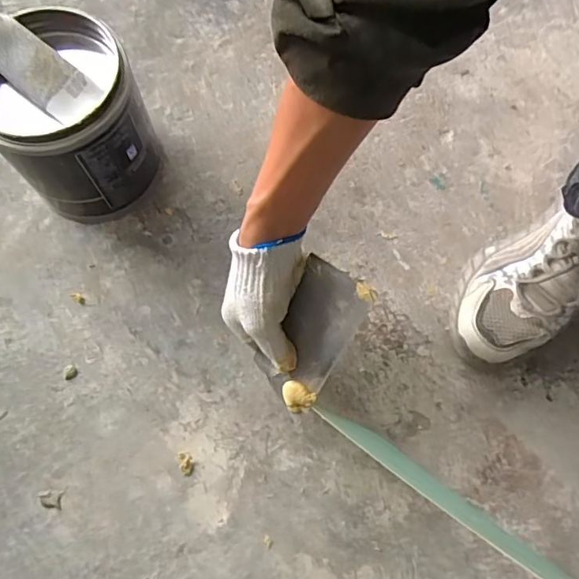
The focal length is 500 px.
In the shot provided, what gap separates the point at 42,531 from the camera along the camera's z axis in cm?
48.3

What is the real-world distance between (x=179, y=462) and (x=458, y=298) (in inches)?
13.58

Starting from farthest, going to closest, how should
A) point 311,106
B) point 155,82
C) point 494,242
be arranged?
point 155,82 → point 494,242 → point 311,106

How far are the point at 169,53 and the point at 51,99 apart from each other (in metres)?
0.259

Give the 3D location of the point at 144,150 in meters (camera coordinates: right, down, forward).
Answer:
(-0.155, -0.149, 0.532)

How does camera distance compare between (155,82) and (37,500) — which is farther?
(155,82)

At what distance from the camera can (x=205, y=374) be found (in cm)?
53.2

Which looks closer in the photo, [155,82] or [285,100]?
[285,100]

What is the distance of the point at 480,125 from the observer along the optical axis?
64.4 centimetres

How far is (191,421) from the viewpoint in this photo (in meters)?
0.517

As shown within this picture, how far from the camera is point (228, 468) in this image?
50.5 cm

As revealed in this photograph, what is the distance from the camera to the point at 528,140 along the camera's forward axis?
2.092ft

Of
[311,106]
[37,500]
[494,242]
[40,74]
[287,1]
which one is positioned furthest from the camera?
[494,242]

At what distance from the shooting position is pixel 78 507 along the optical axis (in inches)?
19.33

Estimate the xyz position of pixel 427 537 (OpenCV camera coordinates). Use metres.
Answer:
(0.136, 0.245, 0.495)

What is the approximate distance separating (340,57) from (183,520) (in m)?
0.435

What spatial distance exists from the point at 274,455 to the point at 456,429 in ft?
0.630

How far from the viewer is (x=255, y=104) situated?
639 mm

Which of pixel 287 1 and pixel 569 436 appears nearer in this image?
pixel 287 1

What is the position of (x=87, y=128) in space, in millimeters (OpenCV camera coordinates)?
(-180, -143, 441)

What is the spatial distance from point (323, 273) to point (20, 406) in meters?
0.347

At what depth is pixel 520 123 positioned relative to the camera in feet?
2.119

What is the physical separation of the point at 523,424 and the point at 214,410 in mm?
325
